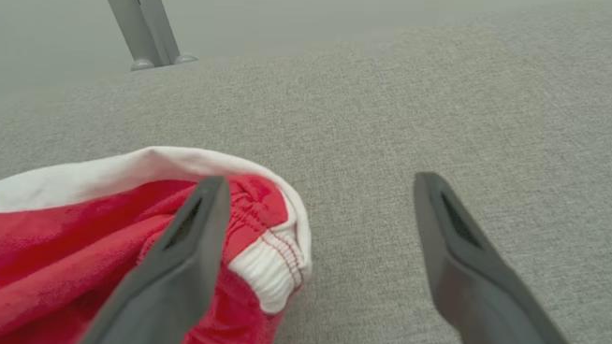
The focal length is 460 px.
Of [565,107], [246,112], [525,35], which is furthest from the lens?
[525,35]

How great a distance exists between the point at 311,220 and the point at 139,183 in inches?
3.31

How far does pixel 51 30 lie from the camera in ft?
2.175

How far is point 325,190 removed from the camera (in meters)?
0.242

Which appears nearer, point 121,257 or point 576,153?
point 121,257

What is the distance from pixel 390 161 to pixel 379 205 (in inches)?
1.31

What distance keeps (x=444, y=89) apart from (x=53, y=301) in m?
0.248

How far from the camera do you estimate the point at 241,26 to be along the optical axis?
67.3 centimetres

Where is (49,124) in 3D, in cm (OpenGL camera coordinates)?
(-18.9, 3.5, -33.7)

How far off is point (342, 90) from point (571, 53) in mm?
163

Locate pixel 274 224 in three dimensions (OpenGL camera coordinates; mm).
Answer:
(-10, -17, -148)

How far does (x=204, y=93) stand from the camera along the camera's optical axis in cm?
34.2

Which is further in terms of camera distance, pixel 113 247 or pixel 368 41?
pixel 368 41

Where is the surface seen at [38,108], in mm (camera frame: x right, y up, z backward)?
(-212, 50, -362)

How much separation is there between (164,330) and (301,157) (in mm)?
194

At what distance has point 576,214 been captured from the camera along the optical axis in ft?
0.687

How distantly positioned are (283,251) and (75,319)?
0.313 ft

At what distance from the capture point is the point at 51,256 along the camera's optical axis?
18.6 cm

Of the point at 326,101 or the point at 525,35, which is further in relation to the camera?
the point at 525,35

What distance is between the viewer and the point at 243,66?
0.370m

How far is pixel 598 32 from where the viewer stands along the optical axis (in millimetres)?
344

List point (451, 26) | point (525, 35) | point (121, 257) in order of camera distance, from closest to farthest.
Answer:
point (121, 257), point (525, 35), point (451, 26)

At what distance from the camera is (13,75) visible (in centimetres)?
70.2
